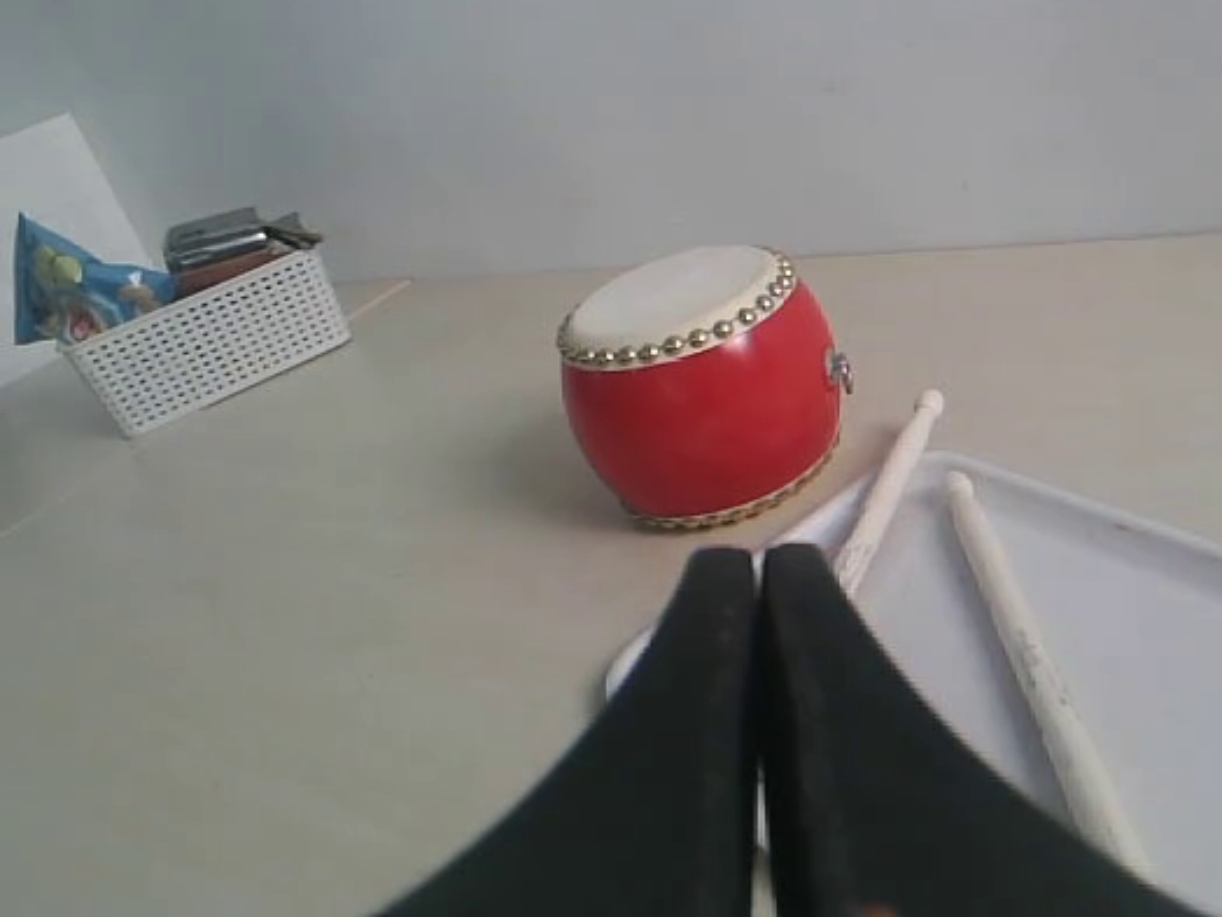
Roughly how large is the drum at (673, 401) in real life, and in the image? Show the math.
Actual span: about 13.2 cm
Edge pixels: (583, 447), (827, 325)
Span in pixels = sqrt((827 - 583)^2 + (447 - 325)^2) = 273 px
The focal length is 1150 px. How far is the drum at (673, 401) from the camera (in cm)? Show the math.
Distance = focal length * actual span / span in pixels = 1150 * 13.2 / 273 = 55.6 cm
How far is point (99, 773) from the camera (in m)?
0.528
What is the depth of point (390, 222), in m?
1.135
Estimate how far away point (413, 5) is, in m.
0.960
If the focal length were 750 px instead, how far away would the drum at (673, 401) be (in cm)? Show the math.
Distance = focal length * actual span / span in pixels = 750 * 13.2 / 273 = 36.3 cm
